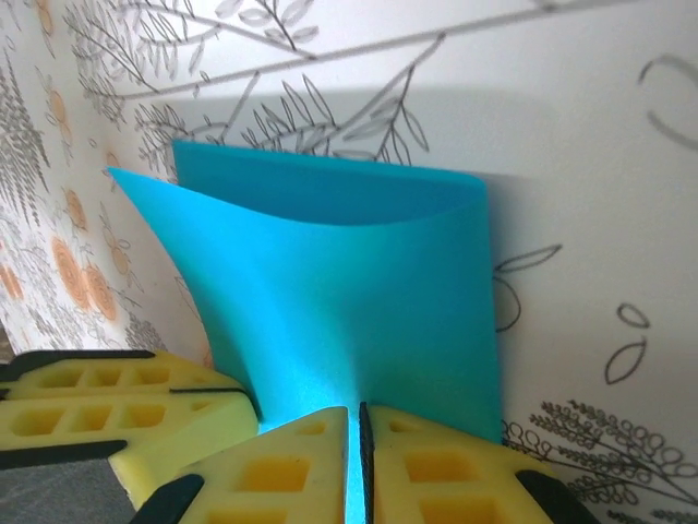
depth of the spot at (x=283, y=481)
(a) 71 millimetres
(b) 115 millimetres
(a)
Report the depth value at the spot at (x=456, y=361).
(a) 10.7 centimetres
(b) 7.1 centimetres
(b)
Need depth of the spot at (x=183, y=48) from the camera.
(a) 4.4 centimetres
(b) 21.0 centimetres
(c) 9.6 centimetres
(c)
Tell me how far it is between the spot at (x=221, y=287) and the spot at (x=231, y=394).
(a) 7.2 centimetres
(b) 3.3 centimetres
(b)
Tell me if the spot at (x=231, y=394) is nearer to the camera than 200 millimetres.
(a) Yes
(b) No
(a)
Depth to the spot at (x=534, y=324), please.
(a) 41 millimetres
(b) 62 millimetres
(b)
